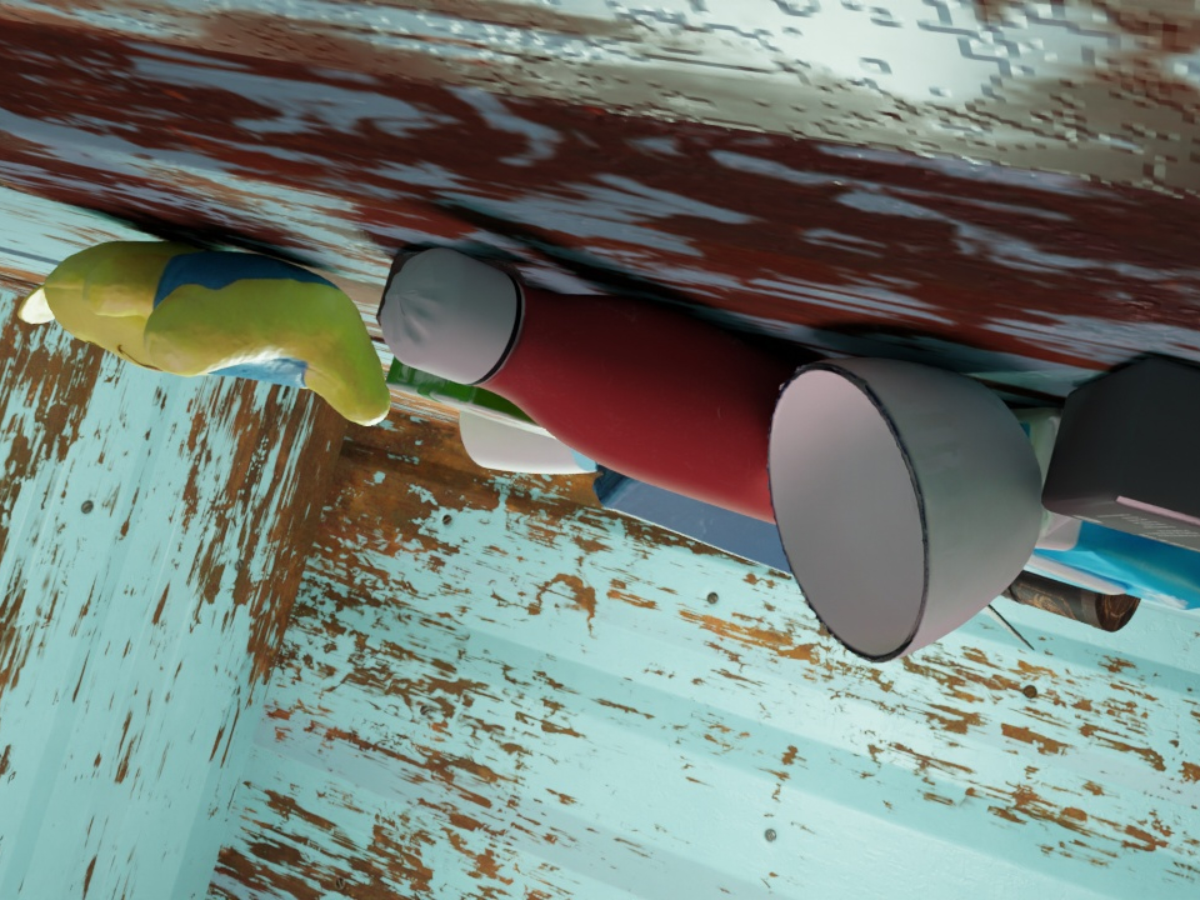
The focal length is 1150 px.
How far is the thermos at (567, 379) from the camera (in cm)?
47.4
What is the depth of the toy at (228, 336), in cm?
68.5
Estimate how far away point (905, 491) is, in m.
0.41
